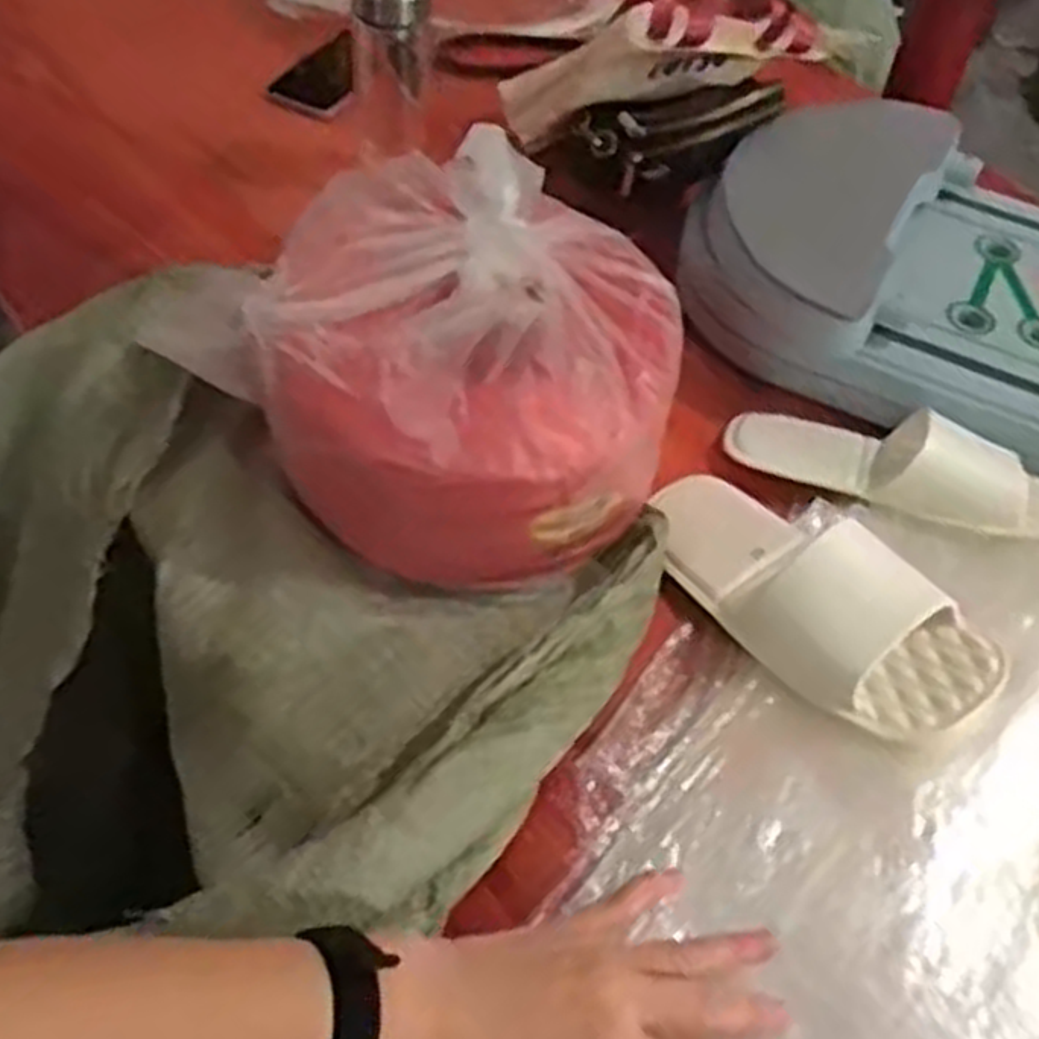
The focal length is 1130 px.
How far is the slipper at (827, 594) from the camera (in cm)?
71.2
